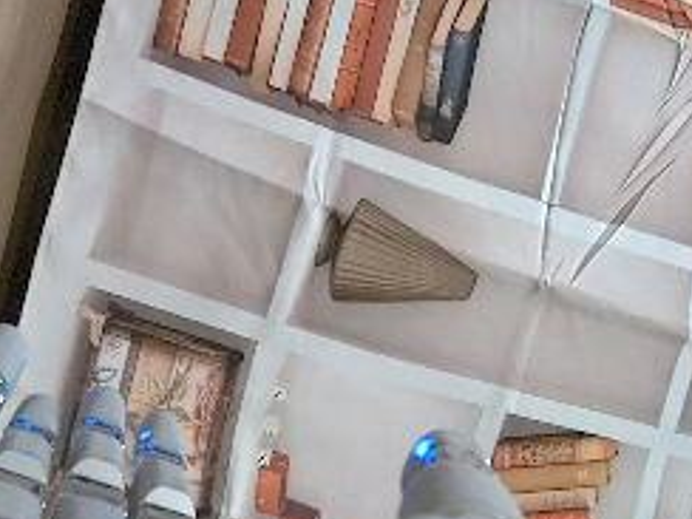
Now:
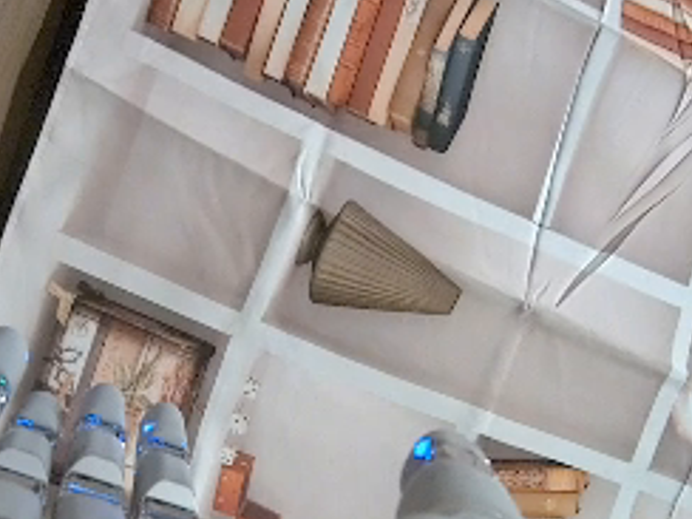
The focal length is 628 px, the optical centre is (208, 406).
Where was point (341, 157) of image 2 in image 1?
[350, 158]
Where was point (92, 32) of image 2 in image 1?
[103, 64]
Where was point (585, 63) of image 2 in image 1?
[579, 43]
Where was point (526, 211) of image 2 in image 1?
[533, 191]
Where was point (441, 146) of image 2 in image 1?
[445, 137]
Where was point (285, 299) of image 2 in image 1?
[307, 300]
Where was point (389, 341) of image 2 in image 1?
[412, 331]
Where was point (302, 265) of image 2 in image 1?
[321, 265]
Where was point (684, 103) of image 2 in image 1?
[680, 71]
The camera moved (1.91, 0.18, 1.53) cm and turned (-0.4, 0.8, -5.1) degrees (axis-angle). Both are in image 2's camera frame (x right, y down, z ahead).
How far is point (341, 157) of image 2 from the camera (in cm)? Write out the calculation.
In image 1: (350, 158)
Lens distortion: small, but non-square pixels can throw off triangulation
Depth by eye ≈ 48.6 cm
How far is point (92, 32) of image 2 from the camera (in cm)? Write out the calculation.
In image 1: (103, 64)
Lens distortion: small, but non-square pixels can throw off triangulation
Depth by eye ≈ 44.5 cm
